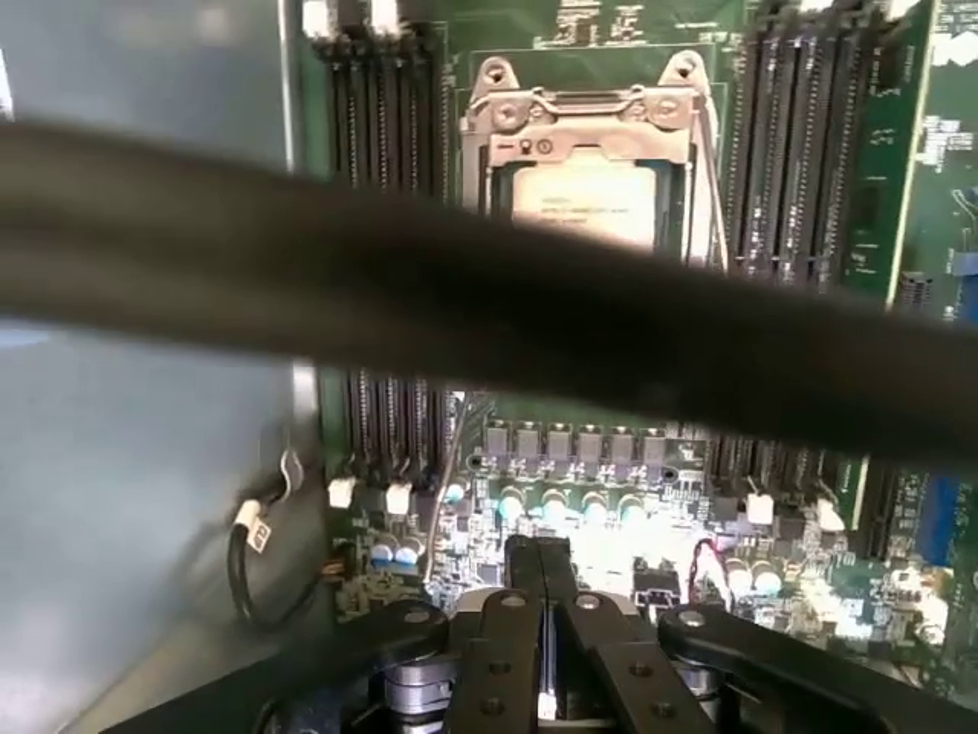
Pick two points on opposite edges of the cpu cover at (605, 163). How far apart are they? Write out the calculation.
Actual size ≈ 7.6 cm
Endpoints: (462, 169), (714, 159)
Size in the image = √((714 − 462)² + (169 − 159)²) = 252 px
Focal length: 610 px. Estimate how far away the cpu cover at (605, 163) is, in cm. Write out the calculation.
Depth = focal length × actual size / size in the image = 610 × 7.6 / 252 = 18.4 cm
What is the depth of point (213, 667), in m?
0.164
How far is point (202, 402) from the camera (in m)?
0.161
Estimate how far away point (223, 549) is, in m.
0.172
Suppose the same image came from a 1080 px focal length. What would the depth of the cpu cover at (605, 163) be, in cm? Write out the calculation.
Depth = focal length × actual size / size in the image = 1080 × 7.6 / 252 = 32.6 cm
